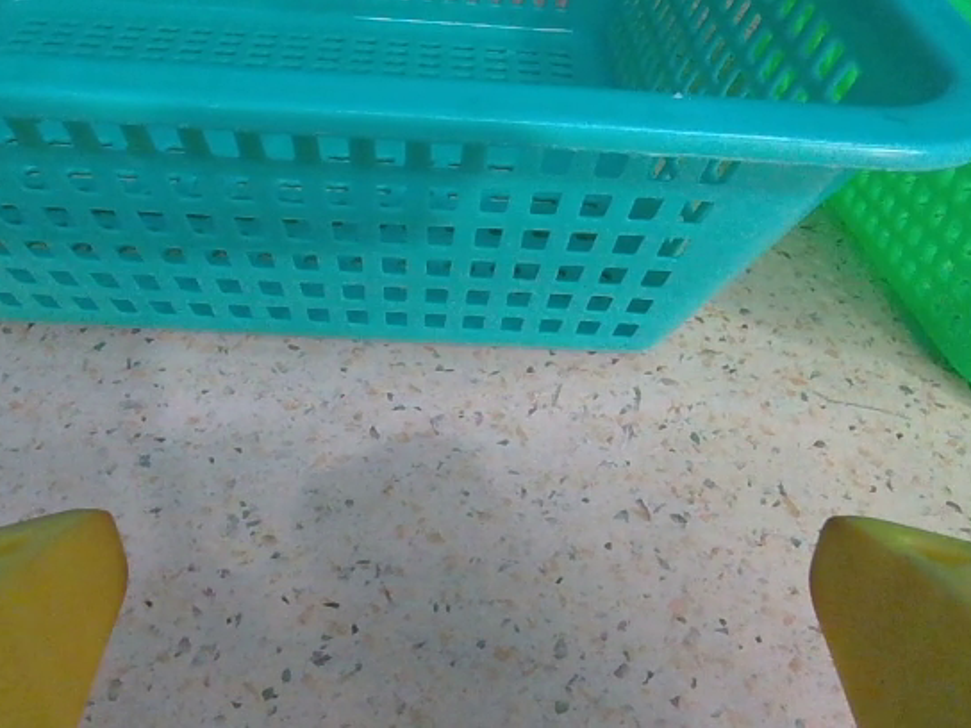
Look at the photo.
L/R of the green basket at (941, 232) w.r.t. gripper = right
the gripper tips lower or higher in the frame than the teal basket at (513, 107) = lower
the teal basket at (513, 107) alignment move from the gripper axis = 0 inches right, 2 inches up
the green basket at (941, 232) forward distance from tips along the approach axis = 5 inches
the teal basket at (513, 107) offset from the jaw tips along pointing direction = 2 inches
